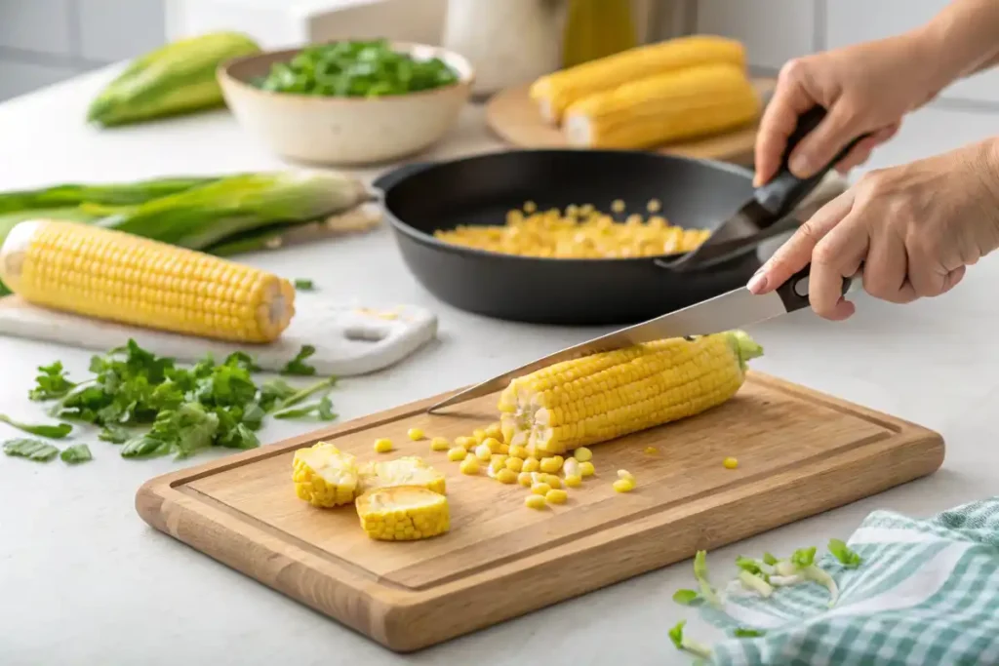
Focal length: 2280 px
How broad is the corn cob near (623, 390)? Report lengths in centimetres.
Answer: 4.4 centimetres
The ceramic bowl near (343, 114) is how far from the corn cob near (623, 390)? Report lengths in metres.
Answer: Straight line: 0.546 metres.
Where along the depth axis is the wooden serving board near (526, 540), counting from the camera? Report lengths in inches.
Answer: It's about 44.6 inches away.
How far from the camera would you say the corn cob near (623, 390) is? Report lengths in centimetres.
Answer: That's 124.3 centimetres.
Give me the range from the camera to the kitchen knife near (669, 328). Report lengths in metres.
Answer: Roughly 1.269 metres from the viewpoint.
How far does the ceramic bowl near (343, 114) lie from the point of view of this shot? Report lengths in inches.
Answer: Around 67.6 inches.
